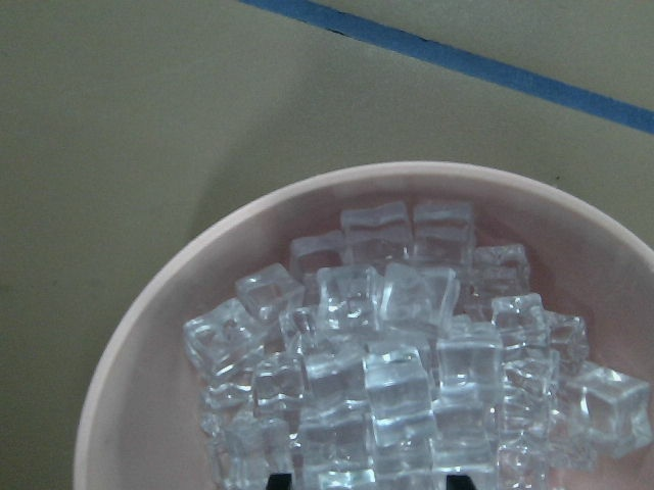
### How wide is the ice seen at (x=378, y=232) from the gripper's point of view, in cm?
About 2.4 centimetres, judging by the image.

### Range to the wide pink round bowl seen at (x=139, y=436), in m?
Approximately 0.166 metres.

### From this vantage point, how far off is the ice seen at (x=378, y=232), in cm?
The depth is 17.2 centimetres.

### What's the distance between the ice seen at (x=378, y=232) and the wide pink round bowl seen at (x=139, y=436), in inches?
About 4.4 inches apart.

